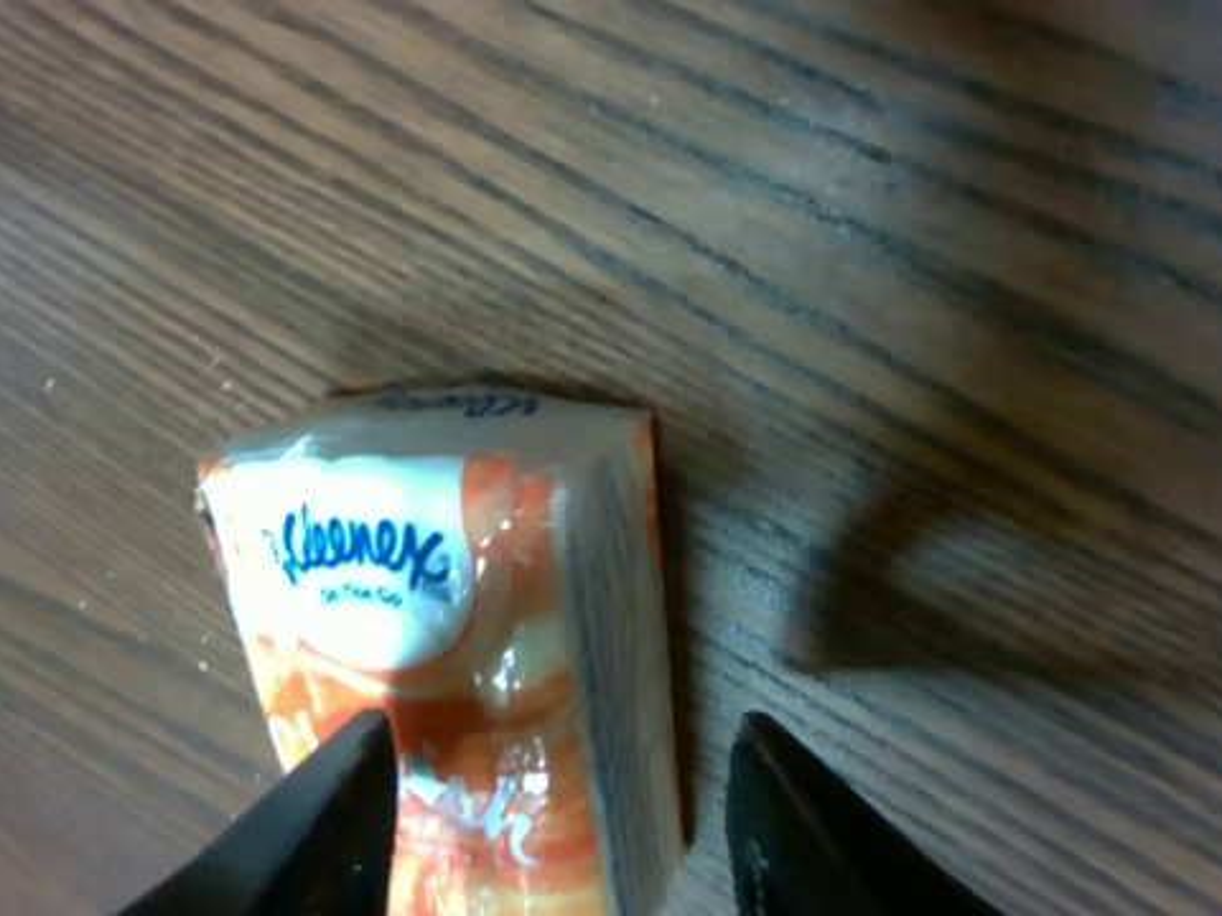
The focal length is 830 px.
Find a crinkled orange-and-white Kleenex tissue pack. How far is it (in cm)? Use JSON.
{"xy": [431, 520], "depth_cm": 8.4}
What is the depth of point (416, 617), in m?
0.087
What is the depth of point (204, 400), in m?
0.127
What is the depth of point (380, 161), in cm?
9.9
